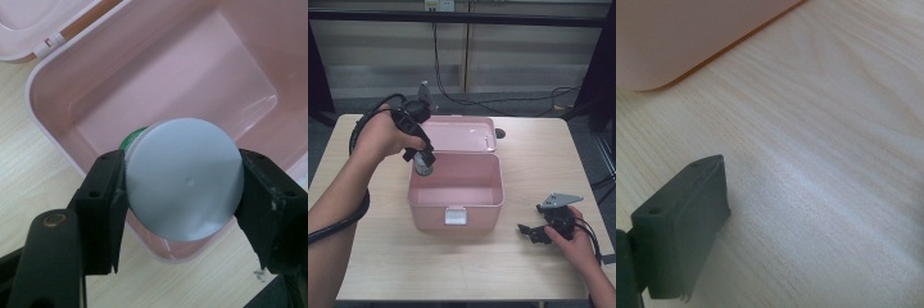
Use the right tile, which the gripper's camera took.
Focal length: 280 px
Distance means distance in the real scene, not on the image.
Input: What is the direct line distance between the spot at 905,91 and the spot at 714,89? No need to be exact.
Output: I'd say 90 millimetres.
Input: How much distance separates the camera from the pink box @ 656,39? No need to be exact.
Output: Maybe 121 millimetres.
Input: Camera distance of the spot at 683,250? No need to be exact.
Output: Roughly 69 millimetres.
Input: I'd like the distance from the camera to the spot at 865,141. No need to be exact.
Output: Somewhere near 112 millimetres.
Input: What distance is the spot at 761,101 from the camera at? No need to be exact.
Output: Estimated at 130 millimetres.
